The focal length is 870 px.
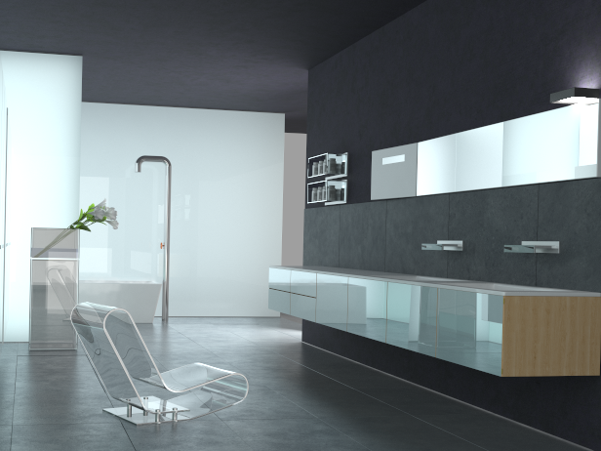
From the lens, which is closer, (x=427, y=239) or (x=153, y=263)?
(x=427, y=239)

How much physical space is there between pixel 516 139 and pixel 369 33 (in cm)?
352

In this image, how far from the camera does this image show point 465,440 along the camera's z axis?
6.21 m

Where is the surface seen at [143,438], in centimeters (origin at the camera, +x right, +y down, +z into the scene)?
(-107, 147, 584)

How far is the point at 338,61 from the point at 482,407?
17.2 feet

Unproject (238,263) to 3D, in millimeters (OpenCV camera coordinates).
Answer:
(-1136, 688, 15796)

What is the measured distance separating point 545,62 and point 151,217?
972 centimetres

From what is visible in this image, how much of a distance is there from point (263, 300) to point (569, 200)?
1001 centimetres

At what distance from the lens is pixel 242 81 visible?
1304cm

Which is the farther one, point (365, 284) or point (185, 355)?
point (185, 355)

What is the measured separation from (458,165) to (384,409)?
89.8 inches

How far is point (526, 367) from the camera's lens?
583 cm

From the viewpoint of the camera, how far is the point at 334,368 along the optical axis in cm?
959

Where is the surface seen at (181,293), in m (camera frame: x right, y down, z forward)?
(-2.14, 1.22, 15.46)

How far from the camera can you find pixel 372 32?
10030 millimetres

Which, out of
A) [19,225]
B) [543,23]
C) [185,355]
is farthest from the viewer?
[19,225]

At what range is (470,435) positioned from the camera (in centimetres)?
638

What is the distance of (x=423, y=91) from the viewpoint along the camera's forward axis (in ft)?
28.6

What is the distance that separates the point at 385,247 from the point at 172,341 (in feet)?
12.2

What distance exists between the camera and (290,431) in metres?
6.26

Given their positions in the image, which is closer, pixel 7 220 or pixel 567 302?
pixel 567 302

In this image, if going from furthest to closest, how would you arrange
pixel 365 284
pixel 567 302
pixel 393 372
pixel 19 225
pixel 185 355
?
pixel 19 225
pixel 185 355
pixel 393 372
pixel 365 284
pixel 567 302

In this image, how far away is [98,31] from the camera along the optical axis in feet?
32.8
